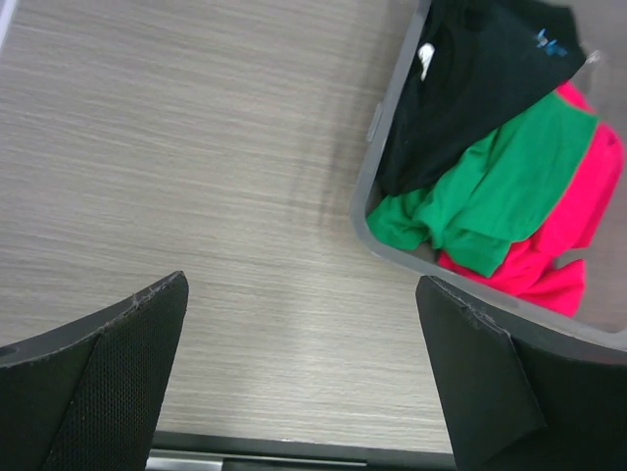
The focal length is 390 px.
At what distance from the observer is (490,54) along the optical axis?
37.8cm

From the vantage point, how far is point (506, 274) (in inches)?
15.19

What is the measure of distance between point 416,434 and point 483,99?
33.1 cm

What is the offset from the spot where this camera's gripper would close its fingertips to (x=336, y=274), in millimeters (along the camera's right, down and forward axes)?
(26, 19, 244)

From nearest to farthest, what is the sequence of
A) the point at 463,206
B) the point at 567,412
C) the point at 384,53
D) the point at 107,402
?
the point at 567,412 < the point at 107,402 < the point at 463,206 < the point at 384,53

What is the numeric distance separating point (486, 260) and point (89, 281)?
1.235 ft

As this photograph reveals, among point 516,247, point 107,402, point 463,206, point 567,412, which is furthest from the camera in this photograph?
point 516,247

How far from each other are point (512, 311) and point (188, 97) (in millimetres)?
399

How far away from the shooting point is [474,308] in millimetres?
109

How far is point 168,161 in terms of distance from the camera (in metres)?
0.384

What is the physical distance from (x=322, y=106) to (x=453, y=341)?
1.177 feet

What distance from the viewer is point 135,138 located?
38.2 cm

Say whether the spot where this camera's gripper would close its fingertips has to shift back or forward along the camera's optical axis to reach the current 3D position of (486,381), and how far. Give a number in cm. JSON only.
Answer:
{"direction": "back", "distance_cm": 5.3}

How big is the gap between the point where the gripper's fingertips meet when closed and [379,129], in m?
0.224

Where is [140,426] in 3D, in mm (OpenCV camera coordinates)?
(-50, 54, 109)

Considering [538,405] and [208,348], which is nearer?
[538,405]

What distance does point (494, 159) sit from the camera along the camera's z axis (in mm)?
361

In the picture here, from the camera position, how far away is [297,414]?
36.1 centimetres

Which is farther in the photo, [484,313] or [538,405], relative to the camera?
[484,313]

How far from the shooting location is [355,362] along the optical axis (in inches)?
14.94

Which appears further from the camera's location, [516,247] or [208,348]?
[516,247]

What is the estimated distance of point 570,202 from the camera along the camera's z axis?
0.391 metres

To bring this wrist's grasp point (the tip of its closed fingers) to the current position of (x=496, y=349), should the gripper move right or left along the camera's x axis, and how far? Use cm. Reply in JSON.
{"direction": "right", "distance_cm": 4.7}

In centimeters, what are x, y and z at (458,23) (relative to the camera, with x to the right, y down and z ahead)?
(15.0, -22.4, 39.8)

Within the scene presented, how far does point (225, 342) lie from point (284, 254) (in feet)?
0.332

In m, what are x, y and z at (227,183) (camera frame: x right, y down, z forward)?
(-0.088, -0.055, 0.391)

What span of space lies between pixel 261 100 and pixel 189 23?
0.117 meters
